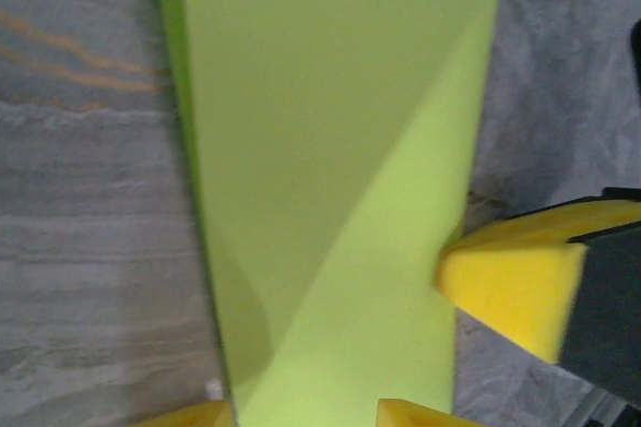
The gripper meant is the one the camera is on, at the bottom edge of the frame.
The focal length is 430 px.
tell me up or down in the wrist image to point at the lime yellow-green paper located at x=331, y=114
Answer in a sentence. Shift up, then it points at the lime yellow-green paper.
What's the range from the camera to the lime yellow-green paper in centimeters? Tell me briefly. 9.6 cm or so.
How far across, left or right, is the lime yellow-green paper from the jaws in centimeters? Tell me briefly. I'd say 0.6 cm right.
